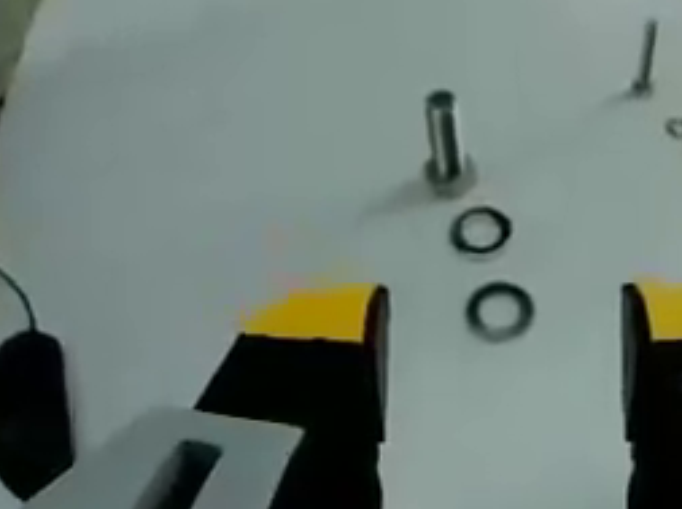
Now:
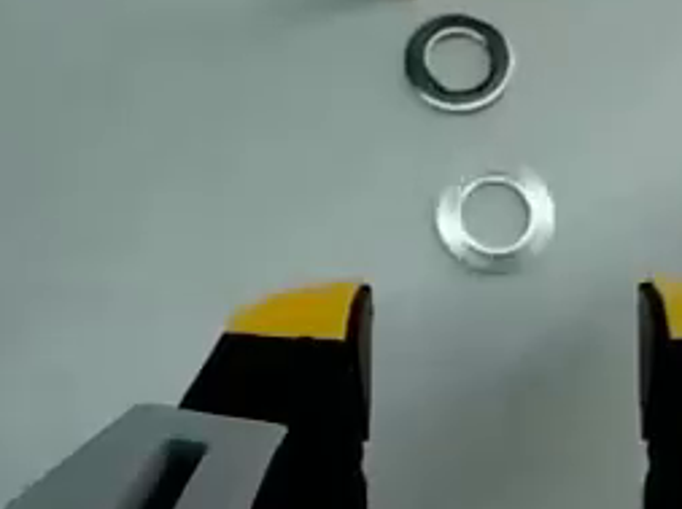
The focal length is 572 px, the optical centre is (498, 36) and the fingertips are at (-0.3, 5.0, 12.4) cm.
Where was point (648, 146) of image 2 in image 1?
[599, 273]
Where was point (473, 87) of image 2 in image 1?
[490, 245]
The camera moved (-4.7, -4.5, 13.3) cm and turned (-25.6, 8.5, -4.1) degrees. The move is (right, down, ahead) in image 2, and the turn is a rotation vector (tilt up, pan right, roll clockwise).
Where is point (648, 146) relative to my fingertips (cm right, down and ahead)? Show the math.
Same point in image 1: (599, 273)
Lens distortion: large, but it mostly cancels out here
Corrected for the turn = (599, 273) rotated by (25.6, -8.5, 4.1) degrees = (501, 7)
Disparity in x = 501 - 648 = -147 px
Pixels from centre = 501 - 498 = 3 px
Depth = (focal length * move right - pixels from centre * move ahead) / disparity = (572 * (-4.7) - 3 * 13.3) / (-147) = (-2688.4 - 39.9) / (-147) = -2728.3 / (-147) = 18.6 cm
Right of the camera ≈ 5.1 cm
Down from the camera ≈ 3.7 cm
Offset = (right, down, depth) - fingertips = (5.1, 3.7, 18.6) - (-0.3, 5.0, 12.4) = (5.4, -1.3, 6.2) cm
Would the fingertips close on that exact spot? no
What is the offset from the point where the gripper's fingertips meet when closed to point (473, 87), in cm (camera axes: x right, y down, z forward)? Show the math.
Same point in image 1: (490, 245)
Lens distortion: too large to triangulate
Depth by eye ≈ 18.9 cm
Right of the camera = (x - centre x) * depth / focal length = (473 - 498) * 18.9 / 572 = -0.8 cm
Down from the camera = (y - centre y) * depth / focal length = (87 - 36) * 18.9 / 572 = 1.7 cm
Offset = (right, down, depth) - fingertips = (-0.8, 1.7, 18.9) - (-0.3, 5.0, 12.4) = (-0.5, -3.3, 6.5) cm
Would the fingertips close on that exact spot? no
